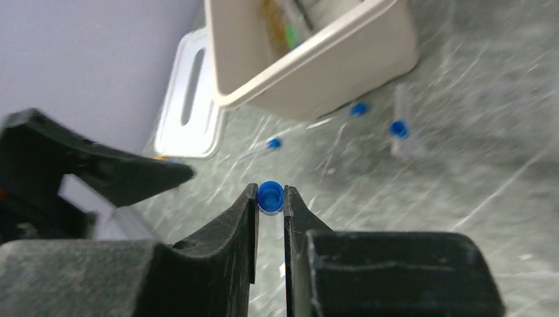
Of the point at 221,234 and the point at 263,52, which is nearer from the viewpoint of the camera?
the point at 221,234

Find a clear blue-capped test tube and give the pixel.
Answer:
[270,194]

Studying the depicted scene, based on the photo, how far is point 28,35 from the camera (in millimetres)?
512

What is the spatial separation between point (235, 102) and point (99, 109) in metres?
0.50

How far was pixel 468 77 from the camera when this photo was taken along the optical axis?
290 millimetres

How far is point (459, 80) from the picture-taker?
0.29 meters

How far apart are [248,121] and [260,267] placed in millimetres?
233

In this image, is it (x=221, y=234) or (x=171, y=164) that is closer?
(x=221, y=234)

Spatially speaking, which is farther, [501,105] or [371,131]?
[371,131]

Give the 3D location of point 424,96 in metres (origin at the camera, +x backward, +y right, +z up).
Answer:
(-0.312, 0.154, 0.066)

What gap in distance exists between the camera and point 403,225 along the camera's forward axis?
0.30m

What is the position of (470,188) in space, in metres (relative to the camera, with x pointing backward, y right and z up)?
(-0.268, 0.175, -0.030)

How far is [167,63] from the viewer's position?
2.291 ft

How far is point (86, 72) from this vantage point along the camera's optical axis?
1.933 feet

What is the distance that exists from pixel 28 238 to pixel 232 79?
0.744 ft

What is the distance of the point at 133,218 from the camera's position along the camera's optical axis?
651 millimetres

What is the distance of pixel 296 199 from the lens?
0.12m

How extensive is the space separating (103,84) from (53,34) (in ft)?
0.39
